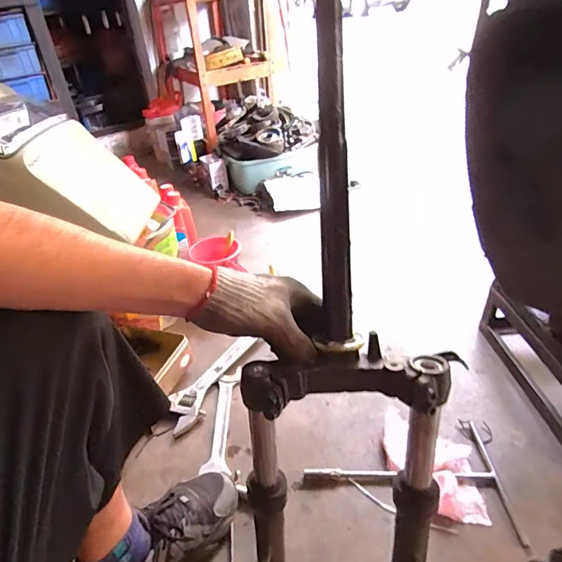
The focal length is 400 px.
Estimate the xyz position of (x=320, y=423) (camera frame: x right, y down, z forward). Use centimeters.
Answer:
(7.1, 27.8, 78.8)

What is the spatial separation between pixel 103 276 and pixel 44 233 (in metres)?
0.05

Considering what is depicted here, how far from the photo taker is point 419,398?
36.2 cm

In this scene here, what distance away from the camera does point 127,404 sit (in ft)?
1.48

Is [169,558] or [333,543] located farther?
[333,543]

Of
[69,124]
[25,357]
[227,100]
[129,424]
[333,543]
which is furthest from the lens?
[227,100]

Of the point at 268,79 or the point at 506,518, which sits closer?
the point at 506,518

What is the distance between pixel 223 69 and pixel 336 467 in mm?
1753

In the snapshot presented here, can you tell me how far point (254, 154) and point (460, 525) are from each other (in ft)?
4.69

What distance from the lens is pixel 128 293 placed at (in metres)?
0.32

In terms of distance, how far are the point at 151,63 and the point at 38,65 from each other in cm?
89.1

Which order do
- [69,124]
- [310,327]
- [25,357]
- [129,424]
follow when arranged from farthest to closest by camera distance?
1. [69,124]
2. [129,424]
3. [310,327]
4. [25,357]

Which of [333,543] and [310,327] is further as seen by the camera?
[333,543]

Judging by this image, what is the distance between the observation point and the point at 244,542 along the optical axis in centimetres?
61.0

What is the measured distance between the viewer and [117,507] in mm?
456

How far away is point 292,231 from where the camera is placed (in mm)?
1541

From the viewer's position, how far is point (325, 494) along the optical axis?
2.239ft

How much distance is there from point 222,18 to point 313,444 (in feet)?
7.66

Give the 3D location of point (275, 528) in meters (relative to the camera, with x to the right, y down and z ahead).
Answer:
(-0.010, 0.290, 0.468)

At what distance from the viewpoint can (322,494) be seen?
0.68 metres

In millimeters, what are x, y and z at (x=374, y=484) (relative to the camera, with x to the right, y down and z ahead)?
(152, 343, 692)

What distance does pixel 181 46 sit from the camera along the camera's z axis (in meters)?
2.16

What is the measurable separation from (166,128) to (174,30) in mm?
516
